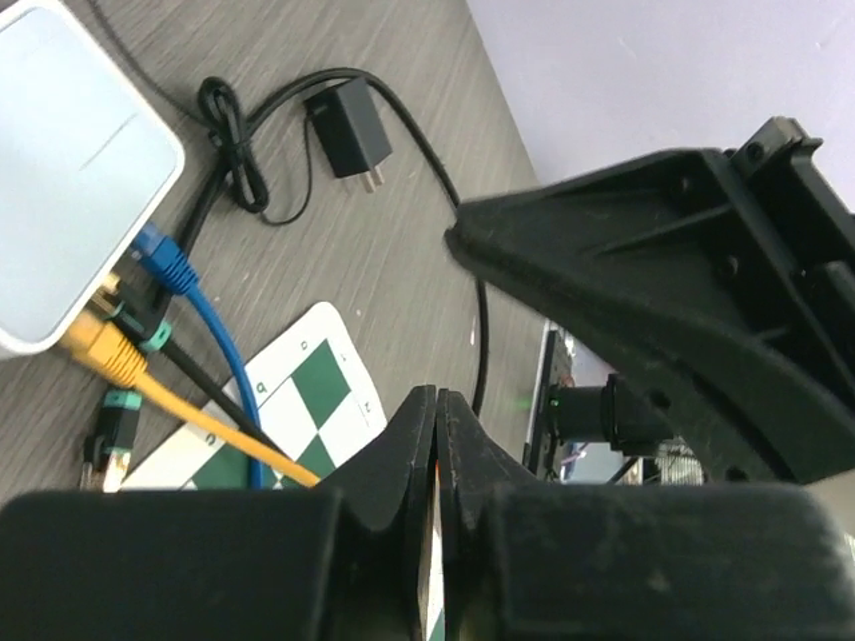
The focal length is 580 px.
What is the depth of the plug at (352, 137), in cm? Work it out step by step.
Actual size ≈ 6.5 cm
Edges: (332, 85), (373, 189)
Size in pixels = √((373 − 332)² + (189 − 85)²) = 112 px
Depth = focal length × actual size ÷ size in pixels = 580 × 6.5 ÷ 112 = 33.7 cm
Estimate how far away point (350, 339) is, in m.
0.35
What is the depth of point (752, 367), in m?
0.15
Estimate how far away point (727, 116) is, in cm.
64.7
